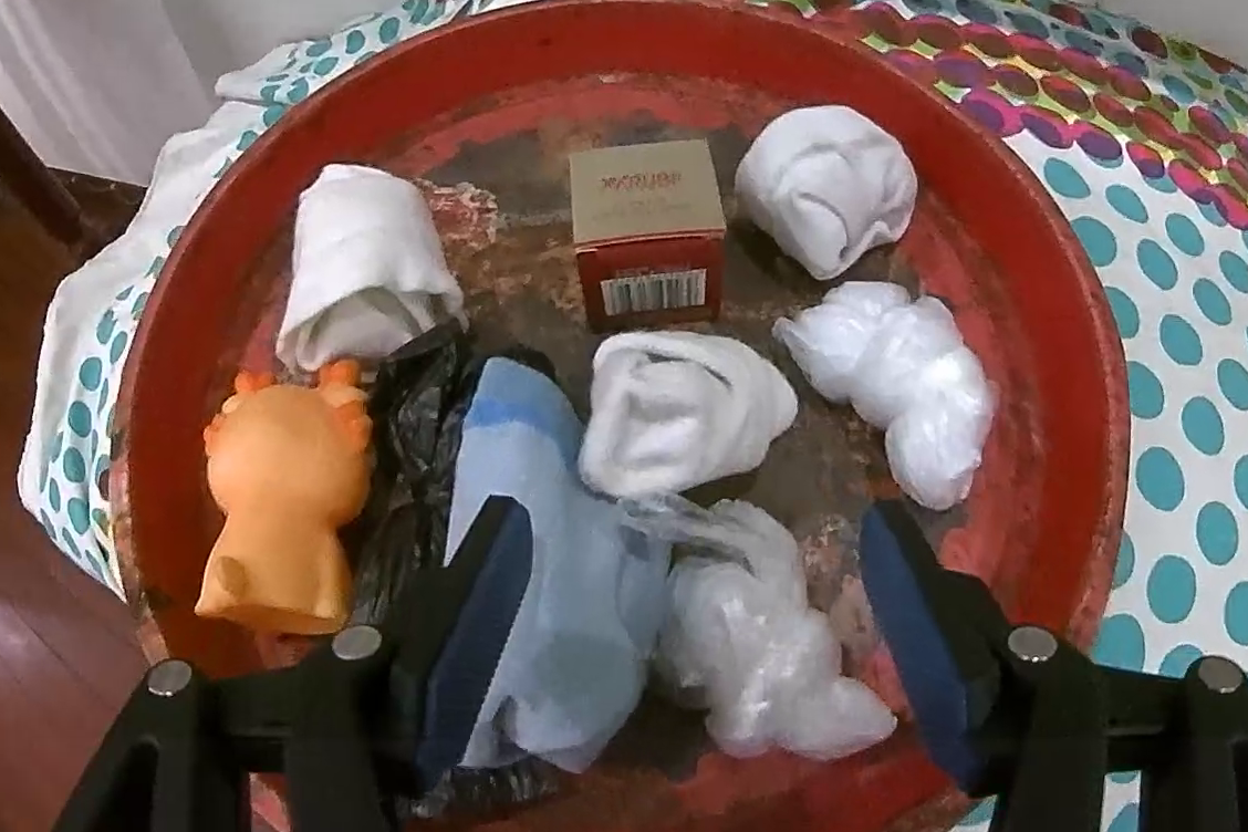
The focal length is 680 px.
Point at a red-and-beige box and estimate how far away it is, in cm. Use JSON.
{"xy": [651, 237], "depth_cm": 18.9}
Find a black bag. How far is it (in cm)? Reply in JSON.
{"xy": [411, 435], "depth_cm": 17.3}
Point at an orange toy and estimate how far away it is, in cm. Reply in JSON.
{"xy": [291, 480], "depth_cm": 15.4}
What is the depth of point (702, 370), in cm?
16.2
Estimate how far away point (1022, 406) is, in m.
0.21
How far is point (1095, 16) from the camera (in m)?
0.34
